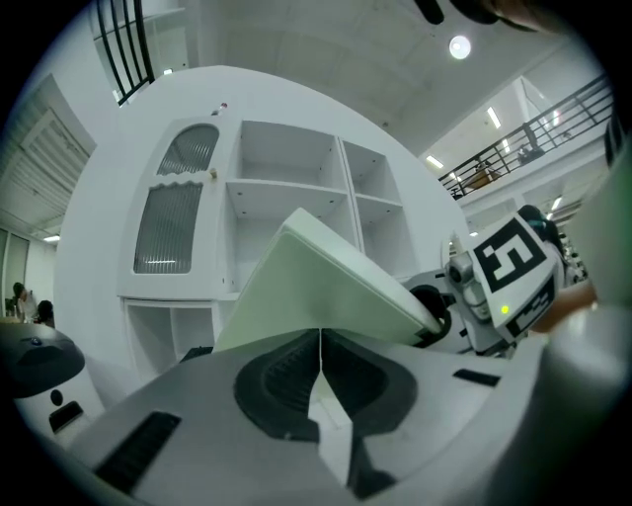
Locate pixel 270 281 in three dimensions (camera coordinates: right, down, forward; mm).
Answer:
(-30, 17, 90)

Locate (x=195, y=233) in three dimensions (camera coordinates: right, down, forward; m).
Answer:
(-0.291, -0.047, 0.295)

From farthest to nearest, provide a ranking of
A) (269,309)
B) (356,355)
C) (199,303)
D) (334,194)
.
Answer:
1. (334,194)
2. (199,303)
3. (269,309)
4. (356,355)

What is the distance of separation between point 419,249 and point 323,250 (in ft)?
3.64

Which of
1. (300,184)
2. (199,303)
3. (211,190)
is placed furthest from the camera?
(300,184)

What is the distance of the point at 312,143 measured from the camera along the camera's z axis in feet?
1.92

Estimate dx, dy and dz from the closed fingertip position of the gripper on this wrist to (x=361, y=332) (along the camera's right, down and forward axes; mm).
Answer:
(28, 11, 1)

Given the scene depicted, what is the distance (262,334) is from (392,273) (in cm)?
68.6

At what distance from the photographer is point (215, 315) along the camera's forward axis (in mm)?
290

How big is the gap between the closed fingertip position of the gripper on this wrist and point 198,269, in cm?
32.6

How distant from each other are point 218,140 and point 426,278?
637 millimetres

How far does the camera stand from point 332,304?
0.321ft

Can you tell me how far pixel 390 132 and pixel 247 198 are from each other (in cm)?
443.6

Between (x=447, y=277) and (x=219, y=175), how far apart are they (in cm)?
53.1

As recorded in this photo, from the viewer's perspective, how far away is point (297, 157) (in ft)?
2.16

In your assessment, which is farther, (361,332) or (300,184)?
(300,184)

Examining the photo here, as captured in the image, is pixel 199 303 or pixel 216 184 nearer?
pixel 199 303

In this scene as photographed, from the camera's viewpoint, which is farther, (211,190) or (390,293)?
(211,190)

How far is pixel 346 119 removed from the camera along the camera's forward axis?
1067mm

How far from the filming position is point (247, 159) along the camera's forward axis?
2.019 ft

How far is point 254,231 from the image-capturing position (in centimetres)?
59.2

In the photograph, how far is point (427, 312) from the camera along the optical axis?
0.13 meters

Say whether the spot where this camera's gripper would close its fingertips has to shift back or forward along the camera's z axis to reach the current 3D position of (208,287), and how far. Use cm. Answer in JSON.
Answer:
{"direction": "forward", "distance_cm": 17.5}

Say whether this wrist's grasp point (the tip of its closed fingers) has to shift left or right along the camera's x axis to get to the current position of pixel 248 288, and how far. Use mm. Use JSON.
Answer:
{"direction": "left", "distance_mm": 53}

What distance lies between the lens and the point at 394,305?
0.10 metres

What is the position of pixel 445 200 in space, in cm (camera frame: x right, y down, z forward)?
(155.2, -64.5, 141.5)
